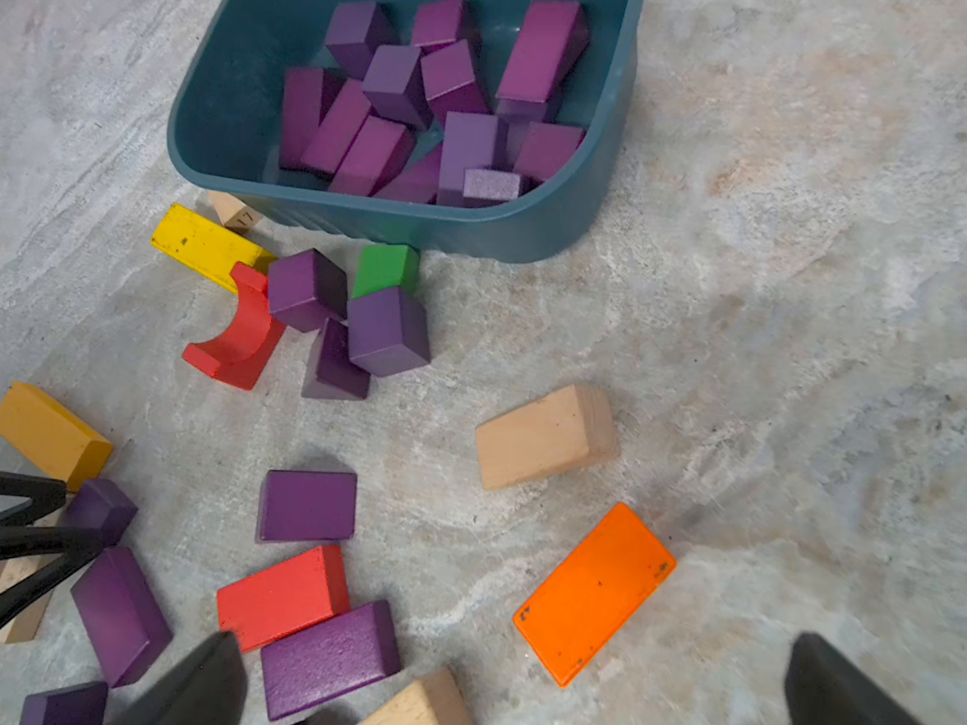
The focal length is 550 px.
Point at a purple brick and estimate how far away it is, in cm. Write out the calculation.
Position in the image: (341, 653)
Edge pixels: (264, 684), (394, 634)
Span in pixels = √((394 − 264)² + (684 − 634)²) = 139 px
Physical span ≈ 6.5 cm
Depth = focal length × physical span / span in pixels = 550 × 6.5 / 139 = 25.7 cm
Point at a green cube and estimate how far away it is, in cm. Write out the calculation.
Position in the image: (390, 263)
Edge pixels: (356, 271), (417, 271)
Span in pixels = 417 − 356 = 61 px
Physical span ≈ 3.4 cm
Depth = focal length × physical span / span in pixels = 550 × 3.4 / 61 = 30.7 cm
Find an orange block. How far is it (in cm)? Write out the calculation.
Position in the image: (620, 561)
Edge pixels: (536, 654), (650, 532)
Span in pixels = √((650 − 536)² + (654 − 532)²) = 167 px
Physical span ≈ 6.3 cm
Depth = focal length × physical span / span in pixels = 550 × 6.3 / 167 = 20.7 cm
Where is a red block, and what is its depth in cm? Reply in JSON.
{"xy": [237, 353], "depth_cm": 31.9}
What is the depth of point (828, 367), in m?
0.243
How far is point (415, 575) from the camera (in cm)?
27.0
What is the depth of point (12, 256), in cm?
43.8
